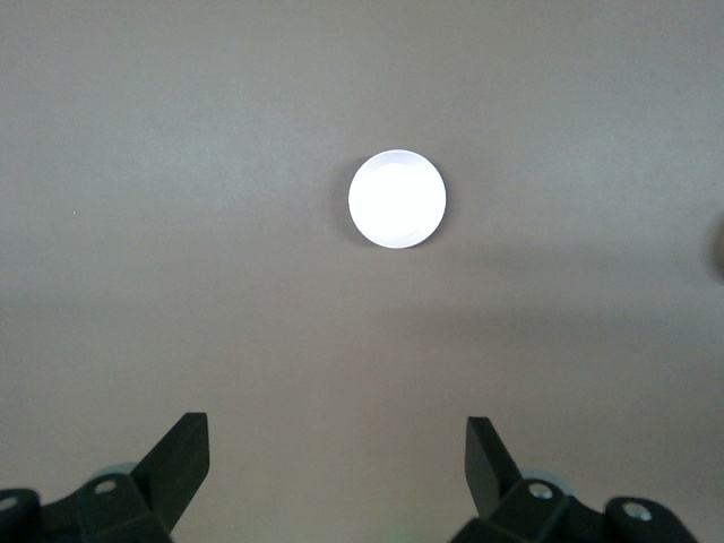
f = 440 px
Q1. Please say whether the white bowl near [396, 198] lies to the right of the robot's hand. (Y/N)
A1. Y

Q2. In the direction the gripper is pointing, how far off is the white bowl near [396, 198]? In cm, please.
A2. 41.3 cm

Q3. In this wrist-cam shot, should you move up or down to point straight at the white bowl near [396, 198]?
A3. up

